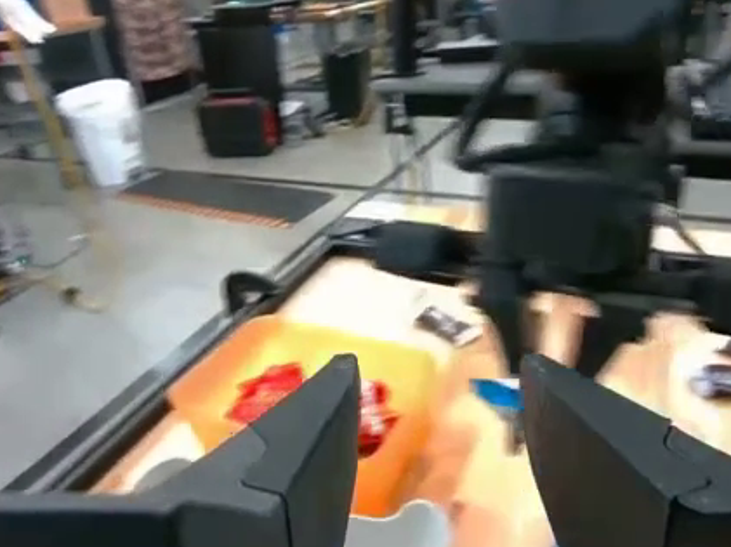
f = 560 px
[request] Which horizontal direction in the frame leads the orange tray seen at (271, 341) to the white bin seen at (98, 106)?
[reply] left
[request] would the orange tray seen at (271, 341) travel farther from the camera or closer to it on its way to the white bin seen at (98, 106)?
[reply] farther
[request] Toward the white bin seen at (98, 106) in the image: is the orange tray seen at (271, 341) moved up or down?
[reply] up
[request] Would a 25 in gap between the fingers be too small for the white bin seen at (98, 106)? Yes or no?
[reply] no
